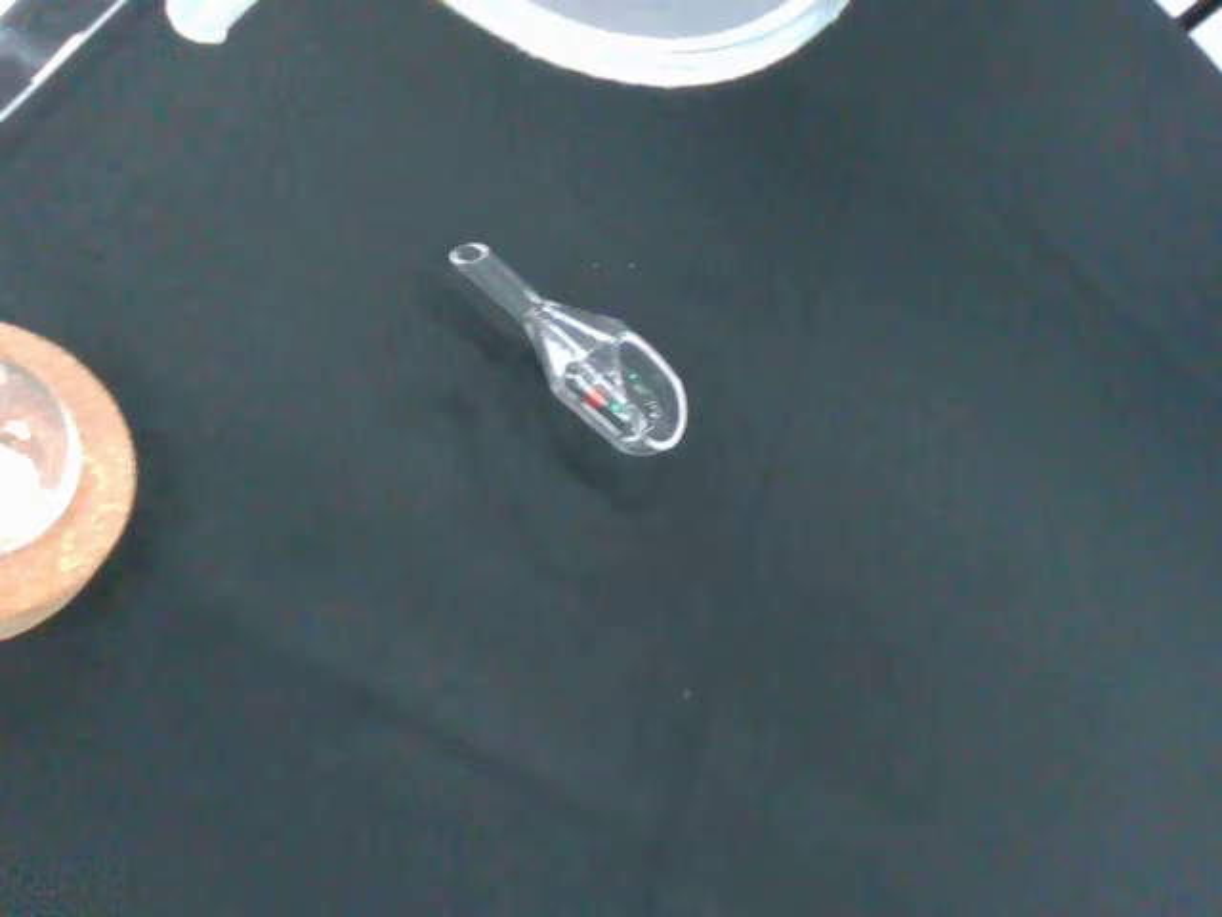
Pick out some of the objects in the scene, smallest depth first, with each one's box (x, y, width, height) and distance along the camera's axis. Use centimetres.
round cork coaster: [0, 323, 137, 317]; 28.9 cm
clear glass bowl: [0, 359, 82, 197]; 29.5 cm

